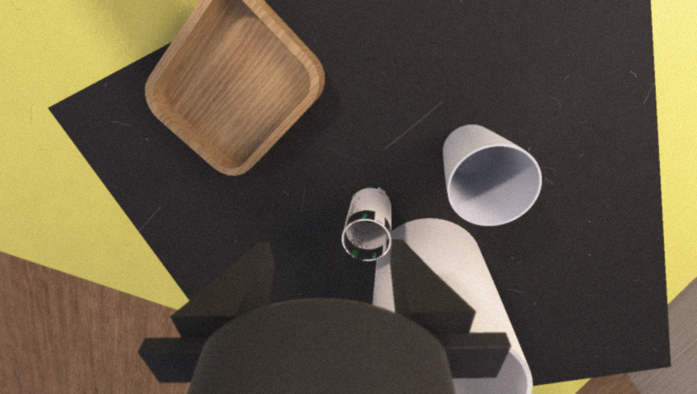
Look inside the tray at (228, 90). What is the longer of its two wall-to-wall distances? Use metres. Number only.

0.10

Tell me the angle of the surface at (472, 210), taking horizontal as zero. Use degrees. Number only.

86

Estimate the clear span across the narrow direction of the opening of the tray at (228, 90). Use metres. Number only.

0.08

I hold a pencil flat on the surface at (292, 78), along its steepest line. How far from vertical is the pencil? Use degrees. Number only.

90

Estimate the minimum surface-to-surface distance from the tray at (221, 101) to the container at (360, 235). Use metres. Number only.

0.08

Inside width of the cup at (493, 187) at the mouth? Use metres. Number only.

0.05

